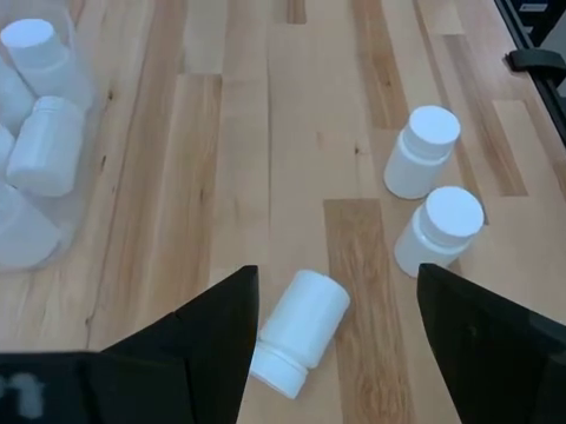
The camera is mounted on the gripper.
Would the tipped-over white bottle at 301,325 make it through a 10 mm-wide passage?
no
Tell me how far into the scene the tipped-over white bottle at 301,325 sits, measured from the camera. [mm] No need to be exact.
The depth of the tipped-over white bottle at 301,325 is 223 mm.
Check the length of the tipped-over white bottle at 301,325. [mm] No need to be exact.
In real life, the tipped-over white bottle at 301,325 is about 69 mm long.
